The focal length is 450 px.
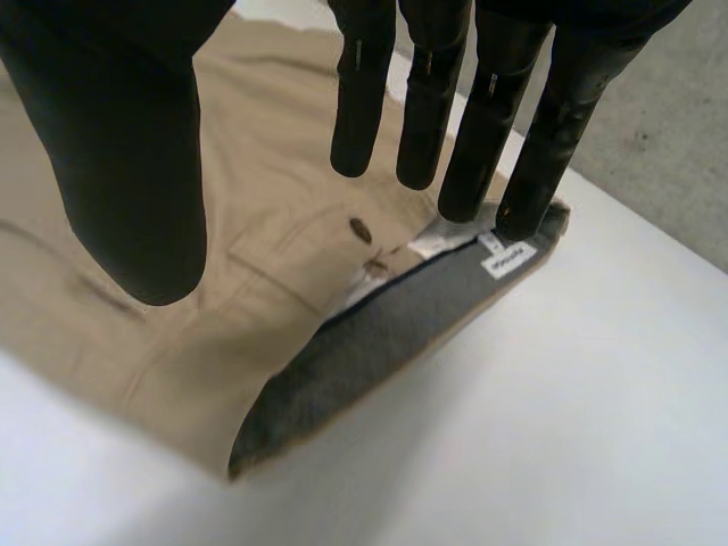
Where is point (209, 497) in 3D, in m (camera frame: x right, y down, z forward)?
(-0.053, 0.081, 0.157)

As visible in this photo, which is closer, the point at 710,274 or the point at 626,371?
the point at 626,371

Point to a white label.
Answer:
[509,259]

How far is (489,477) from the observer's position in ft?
0.663

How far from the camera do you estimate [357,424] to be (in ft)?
0.654

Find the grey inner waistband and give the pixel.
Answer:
(387,330)

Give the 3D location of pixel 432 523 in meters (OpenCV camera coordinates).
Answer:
(0.029, 0.102, 0.178)

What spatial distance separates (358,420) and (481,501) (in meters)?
0.063

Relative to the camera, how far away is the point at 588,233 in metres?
0.454

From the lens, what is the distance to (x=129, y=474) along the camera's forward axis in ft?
0.508

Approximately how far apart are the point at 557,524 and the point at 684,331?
0.862 ft

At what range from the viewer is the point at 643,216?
0.569 meters

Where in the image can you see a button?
[362,228]

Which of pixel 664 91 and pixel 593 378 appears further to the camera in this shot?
pixel 664 91

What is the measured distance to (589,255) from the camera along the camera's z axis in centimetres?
41.5

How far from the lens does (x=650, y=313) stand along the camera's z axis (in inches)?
14.71

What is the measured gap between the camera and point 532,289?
1.084 ft

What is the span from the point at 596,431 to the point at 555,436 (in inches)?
1.23

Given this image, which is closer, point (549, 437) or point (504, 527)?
point (504, 527)

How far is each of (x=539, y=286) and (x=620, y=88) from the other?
0.364 metres
